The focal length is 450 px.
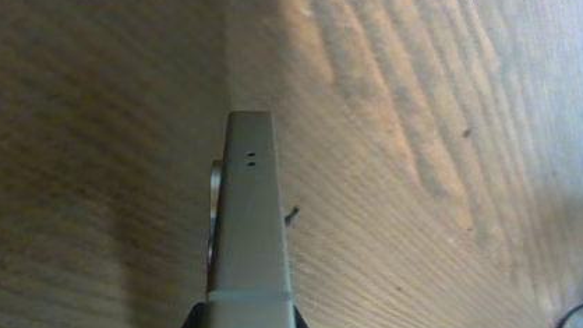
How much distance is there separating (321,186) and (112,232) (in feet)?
0.240

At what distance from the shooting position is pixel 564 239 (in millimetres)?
396

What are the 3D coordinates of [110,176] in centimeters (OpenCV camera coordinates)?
(-4.2, 0.3, 10.2)

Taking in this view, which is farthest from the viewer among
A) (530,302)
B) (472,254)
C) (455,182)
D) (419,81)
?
(530,302)

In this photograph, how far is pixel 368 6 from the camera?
0.481 feet

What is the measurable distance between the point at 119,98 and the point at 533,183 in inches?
11.11

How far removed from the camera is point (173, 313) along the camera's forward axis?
12.7cm

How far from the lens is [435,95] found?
0.619ft

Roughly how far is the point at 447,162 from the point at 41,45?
176 millimetres

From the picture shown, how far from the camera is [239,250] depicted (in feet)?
0.250

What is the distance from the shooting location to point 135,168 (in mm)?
106

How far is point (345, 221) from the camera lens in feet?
0.562

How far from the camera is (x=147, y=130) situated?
10.5 centimetres

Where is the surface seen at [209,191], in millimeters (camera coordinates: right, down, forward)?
(-23, 8, 124)

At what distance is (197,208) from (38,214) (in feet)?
0.134

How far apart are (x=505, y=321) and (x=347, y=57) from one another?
293mm

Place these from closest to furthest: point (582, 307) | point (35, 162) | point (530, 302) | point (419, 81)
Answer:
point (35, 162) < point (419, 81) < point (530, 302) < point (582, 307)

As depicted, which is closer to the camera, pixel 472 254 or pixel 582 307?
pixel 472 254

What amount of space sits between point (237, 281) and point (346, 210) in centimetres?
10.3

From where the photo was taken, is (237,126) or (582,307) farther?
(582,307)

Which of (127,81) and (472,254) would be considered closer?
(127,81)

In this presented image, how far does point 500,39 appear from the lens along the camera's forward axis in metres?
0.213

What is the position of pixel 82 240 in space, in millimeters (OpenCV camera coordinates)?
(-49, 18, 102)
